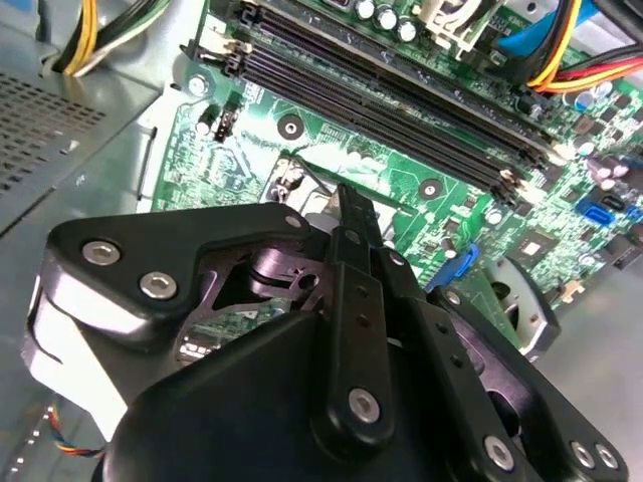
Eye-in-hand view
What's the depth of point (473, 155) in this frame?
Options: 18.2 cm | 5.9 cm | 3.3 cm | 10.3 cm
18.2 cm
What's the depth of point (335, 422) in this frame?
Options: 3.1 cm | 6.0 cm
6.0 cm
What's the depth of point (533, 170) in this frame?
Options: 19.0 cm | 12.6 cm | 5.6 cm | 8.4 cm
19.0 cm
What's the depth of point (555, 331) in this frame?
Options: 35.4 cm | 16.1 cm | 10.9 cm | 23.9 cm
16.1 cm
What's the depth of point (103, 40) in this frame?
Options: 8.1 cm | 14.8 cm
14.8 cm
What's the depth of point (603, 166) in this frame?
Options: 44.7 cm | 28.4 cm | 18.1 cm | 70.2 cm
18.1 cm
